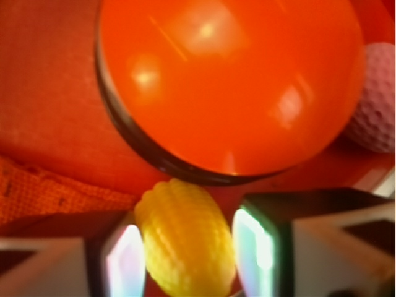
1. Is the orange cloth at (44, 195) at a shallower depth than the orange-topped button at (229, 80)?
No
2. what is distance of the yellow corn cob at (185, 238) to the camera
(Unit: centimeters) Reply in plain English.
I'd say 5.4 cm.
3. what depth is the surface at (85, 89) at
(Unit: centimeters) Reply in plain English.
7.6 cm.
